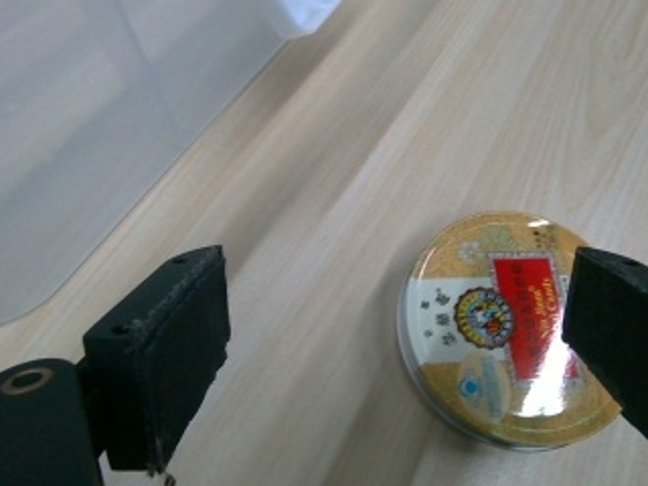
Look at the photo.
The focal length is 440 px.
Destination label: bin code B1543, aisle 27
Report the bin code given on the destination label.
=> B1543
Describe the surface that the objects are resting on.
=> They rest on a light, wood-grained surface.
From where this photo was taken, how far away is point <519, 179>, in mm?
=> 173
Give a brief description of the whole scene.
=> A round gold tin with a red and white label lies on a pale wood-grained surface, near a black gripper jaw on the right. Another black jaw is at the lower left, and part of a translucent plastic container is at the upper left. Bright light reflects off the tin's lid.
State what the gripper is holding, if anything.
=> Nothing visible between the jaws
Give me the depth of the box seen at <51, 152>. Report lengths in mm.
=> 178
